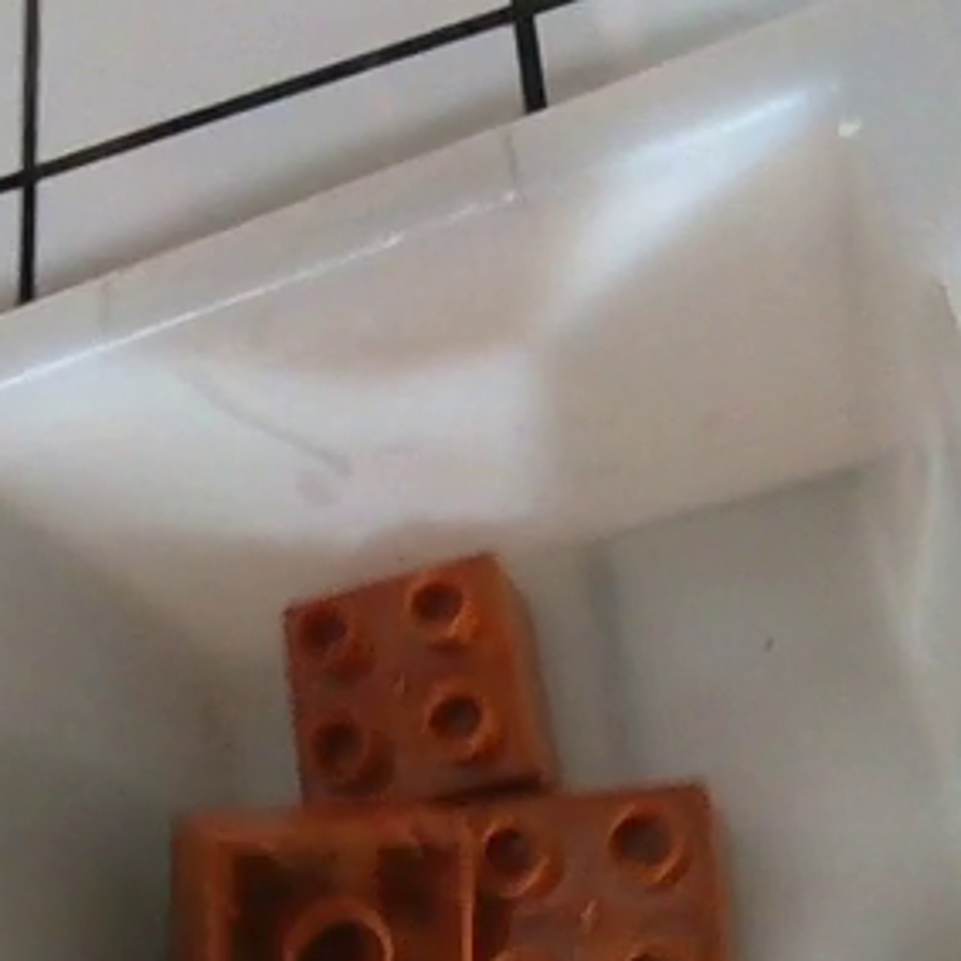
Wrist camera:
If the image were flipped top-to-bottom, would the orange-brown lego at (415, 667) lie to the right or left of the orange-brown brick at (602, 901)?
left
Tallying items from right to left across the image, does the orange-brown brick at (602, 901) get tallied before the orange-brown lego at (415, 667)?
yes
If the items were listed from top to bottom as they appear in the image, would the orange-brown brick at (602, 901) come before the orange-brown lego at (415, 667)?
no
